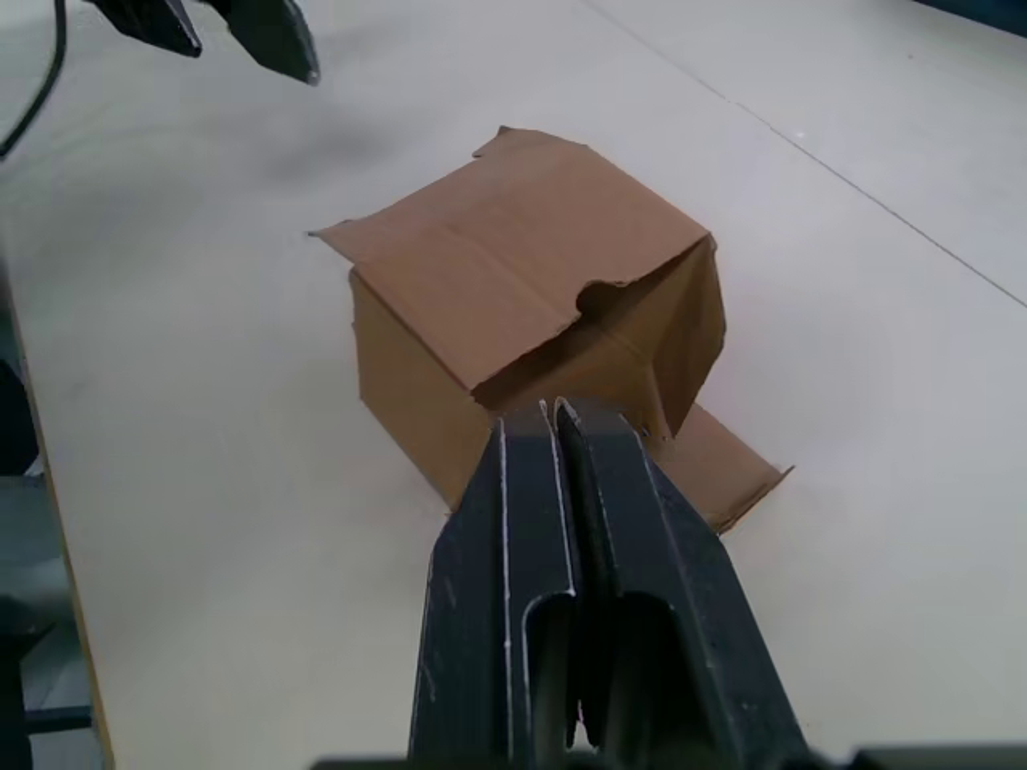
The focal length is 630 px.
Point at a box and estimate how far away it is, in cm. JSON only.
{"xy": [533, 276], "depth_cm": 19.4}
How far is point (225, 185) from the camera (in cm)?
32.3
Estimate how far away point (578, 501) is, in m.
0.071
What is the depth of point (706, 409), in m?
0.241
